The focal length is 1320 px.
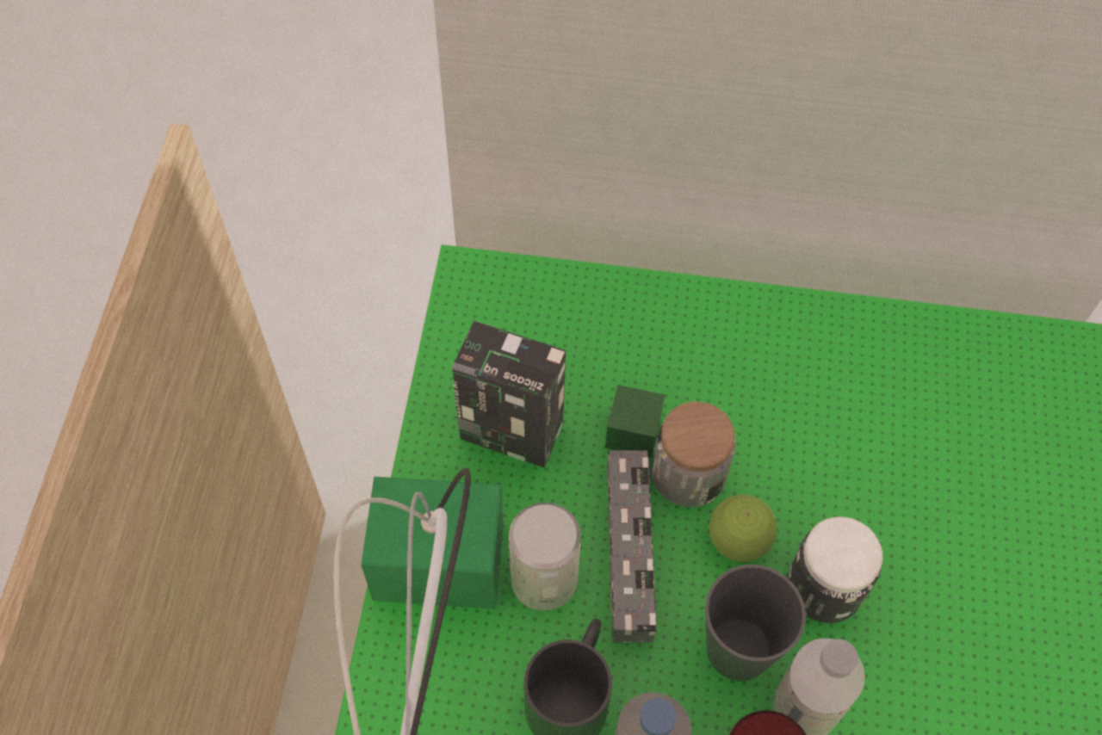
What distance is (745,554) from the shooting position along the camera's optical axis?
128.6cm

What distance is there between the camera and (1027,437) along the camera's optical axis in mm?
1397

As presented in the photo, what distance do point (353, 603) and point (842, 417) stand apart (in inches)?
43.62

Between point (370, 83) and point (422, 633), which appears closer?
point (422, 633)

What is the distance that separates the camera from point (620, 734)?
1138 mm

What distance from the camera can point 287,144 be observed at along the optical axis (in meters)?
2.717

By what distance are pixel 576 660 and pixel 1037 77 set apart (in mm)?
728

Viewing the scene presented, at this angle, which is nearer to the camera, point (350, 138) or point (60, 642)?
point (60, 642)

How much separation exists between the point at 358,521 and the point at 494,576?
3.651 feet

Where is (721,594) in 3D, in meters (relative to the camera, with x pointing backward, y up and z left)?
(-1.228, -0.211, -0.158)

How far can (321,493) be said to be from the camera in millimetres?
2336

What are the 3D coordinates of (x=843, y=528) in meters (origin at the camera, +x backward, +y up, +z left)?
(-1.239, -0.152, -0.274)

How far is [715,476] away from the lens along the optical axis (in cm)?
129.2

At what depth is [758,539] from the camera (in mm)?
1280

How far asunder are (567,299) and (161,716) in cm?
68.6

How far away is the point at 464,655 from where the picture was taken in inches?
50.22

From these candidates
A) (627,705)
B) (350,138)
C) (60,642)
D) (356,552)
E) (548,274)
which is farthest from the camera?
(350,138)
